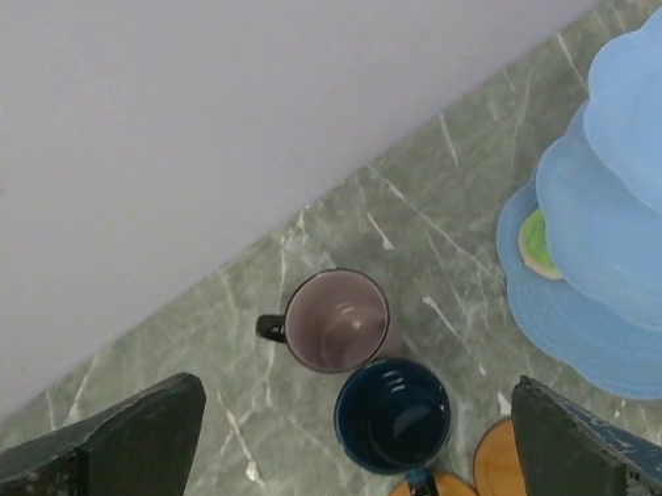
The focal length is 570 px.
<question>What side-to-side motion aligns the claw with the dark-blue mug seen at (392, 403)?</question>
<answer>Right: 1.8 centimetres.</answer>
<question>If the gripper were to line up with the mauve mug seen at (338, 331), would it shift left or right?</question>
<answer>Left.</answer>
<question>Is the dark-blue mug seen at (392, 403) still farther away than 33 centimetres along the line the tool tip is pointing? Write 1 for yes and 0 for no.</question>
<answer>0</answer>
<question>Teleop check — nudging the hand 20 centimetres forward, would it still be short of the mauve mug seen at (338, 331)? Write 1 for yes and 0 for no.</question>
<answer>1</answer>
